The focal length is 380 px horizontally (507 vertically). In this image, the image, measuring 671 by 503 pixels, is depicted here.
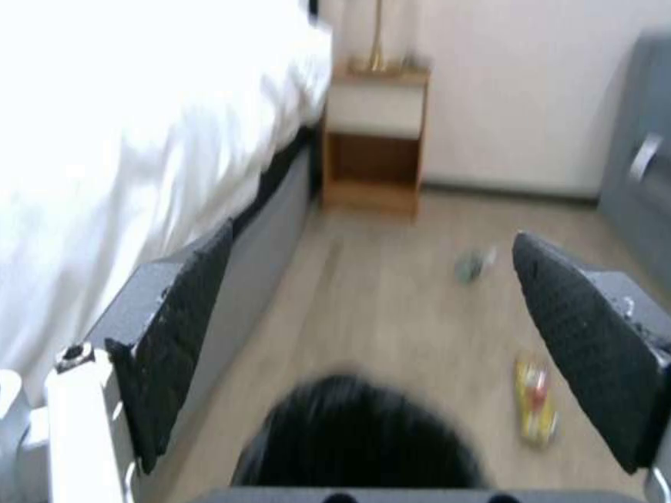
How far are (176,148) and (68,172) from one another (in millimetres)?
191

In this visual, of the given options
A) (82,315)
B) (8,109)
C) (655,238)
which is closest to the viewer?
(8,109)

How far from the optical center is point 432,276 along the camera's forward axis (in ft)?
4.05

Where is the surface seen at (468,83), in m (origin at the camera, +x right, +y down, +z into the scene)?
(0.584, -0.554, 1.627)

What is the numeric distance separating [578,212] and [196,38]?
1694mm

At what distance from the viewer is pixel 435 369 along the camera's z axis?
91.0cm

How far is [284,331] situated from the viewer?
1.00 meters

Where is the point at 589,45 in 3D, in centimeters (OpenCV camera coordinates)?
(103.8, -62.9, 148.7)

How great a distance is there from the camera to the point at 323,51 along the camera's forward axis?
1117mm

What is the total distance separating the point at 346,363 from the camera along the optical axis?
3.034 ft

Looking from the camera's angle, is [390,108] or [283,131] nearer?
[283,131]

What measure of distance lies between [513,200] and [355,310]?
1.07 m

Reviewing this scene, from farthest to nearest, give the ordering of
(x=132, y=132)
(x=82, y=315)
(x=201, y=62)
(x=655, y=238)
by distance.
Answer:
(x=655, y=238) > (x=201, y=62) > (x=132, y=132) > (x=82, y=315)

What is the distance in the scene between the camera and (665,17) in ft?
4.61

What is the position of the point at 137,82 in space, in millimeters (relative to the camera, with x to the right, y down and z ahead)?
(-259, -166, 491)

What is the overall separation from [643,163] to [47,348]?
5.519ft

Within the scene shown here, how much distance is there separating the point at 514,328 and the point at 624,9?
3.755ft

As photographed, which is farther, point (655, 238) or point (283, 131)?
point (655, 238)

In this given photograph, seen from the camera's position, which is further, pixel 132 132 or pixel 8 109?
pixel 132 132

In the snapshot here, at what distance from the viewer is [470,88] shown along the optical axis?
5.357ft

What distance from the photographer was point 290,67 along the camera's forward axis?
1042 mm

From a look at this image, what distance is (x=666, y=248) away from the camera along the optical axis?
1177 millimetres

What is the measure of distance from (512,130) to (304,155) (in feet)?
3.10
